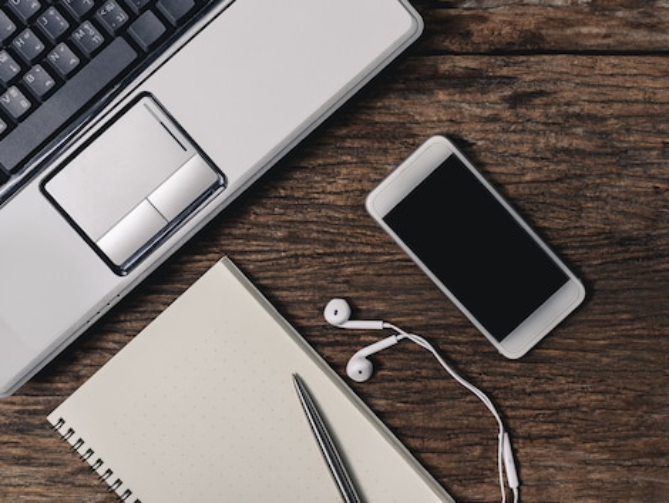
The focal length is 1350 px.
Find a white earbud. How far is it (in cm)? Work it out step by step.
Pixel: (343, 317)
Endpoints: (325, 308), (385, 328)
Span in the image = √((385 - 325)² + (328 - 308)²) = 63 px
Real span ≈ 3.8 cm
Depth = focal length · real span / span in the image = 1350 · 3.8 / 63 = 81.4 cm
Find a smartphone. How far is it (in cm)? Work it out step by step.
Pixel: (474, 247)
Endpoints: (397, 167), (551, 327)
Span in the image = √((551 - 397)² + (327 - 167)²) = 222 px
Real span ≈ 13.4 cm
Depth = focal length · real span / span in the image = 1350 · 13.4 / 222 = 81.5 cm
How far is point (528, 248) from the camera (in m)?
0.819
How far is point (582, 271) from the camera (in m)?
0.831
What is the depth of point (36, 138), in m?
0.753
